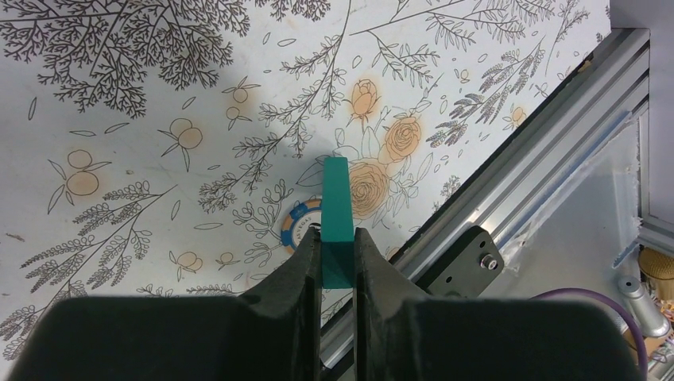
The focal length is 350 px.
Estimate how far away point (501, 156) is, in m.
0.274
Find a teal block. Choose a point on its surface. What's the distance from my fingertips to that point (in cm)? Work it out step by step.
Where the fingertips would meet: at (338, 236), depth ~ 14.9 cm
Teal block: at (338, 269), depth ~ 13.5 cm
Ahead = object depth - fingertip depth = 13.5 - 14.9 = -1.4 cm
Right of the fingertips ~ 0.0 cm
Down from the fingertips ~ 1.1 cm
Distance = sqrt(ahead**2 + right**2 + down**2) = sqrt((-1.4)**2 + 0.0**2 + 1.1**2) = 1.8 cm
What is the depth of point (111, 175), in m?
0.149
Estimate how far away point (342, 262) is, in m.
0.135
